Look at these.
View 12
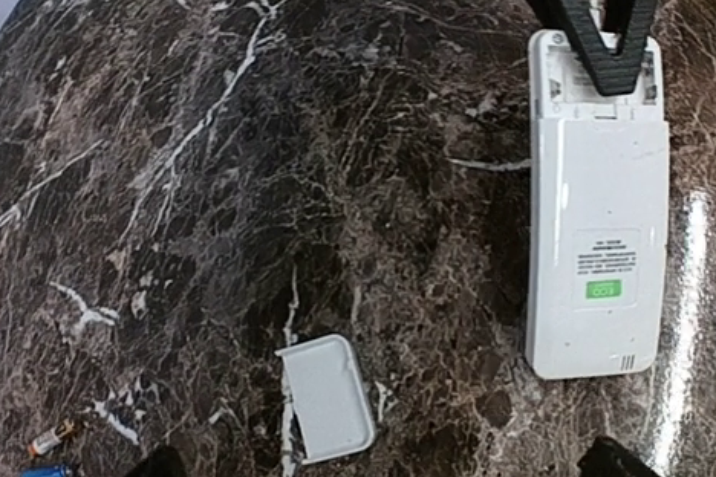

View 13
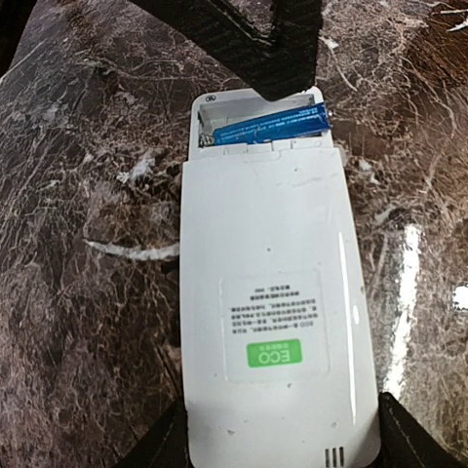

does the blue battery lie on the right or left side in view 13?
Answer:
right
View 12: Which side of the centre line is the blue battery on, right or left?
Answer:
left
